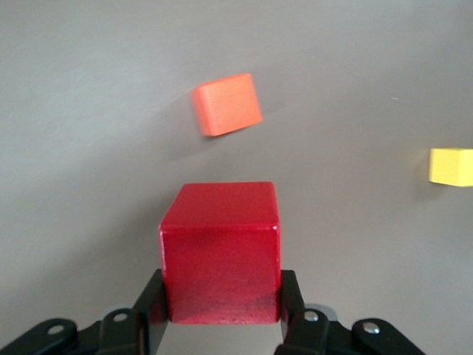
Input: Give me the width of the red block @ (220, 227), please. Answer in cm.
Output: 4.8
